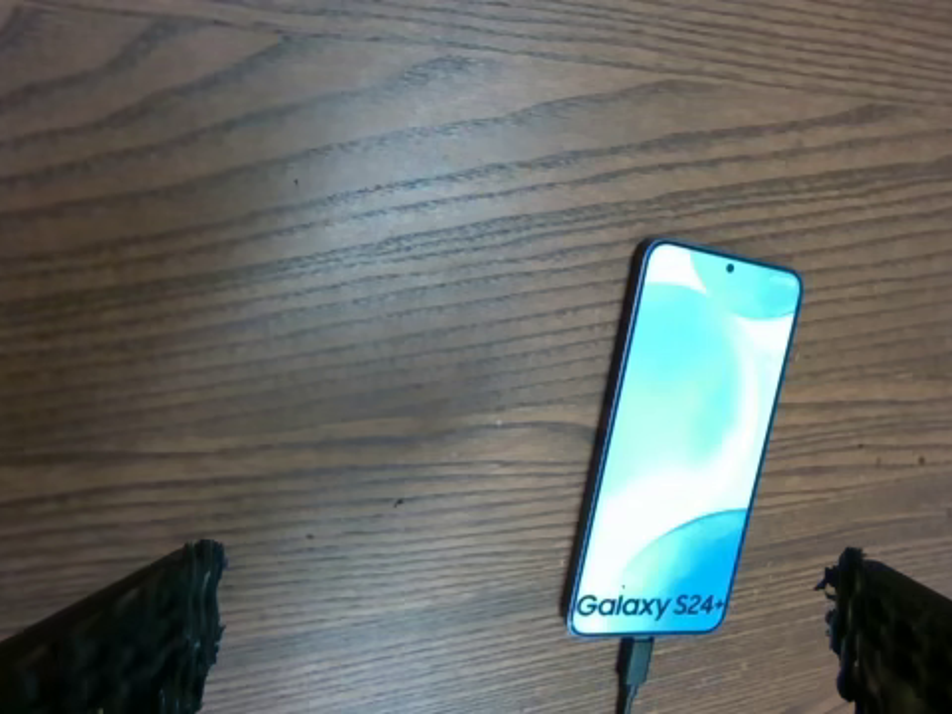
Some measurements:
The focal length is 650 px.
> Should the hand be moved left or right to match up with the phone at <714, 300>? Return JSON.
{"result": "right"}
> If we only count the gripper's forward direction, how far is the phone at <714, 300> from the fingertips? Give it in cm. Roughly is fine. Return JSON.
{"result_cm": 16}
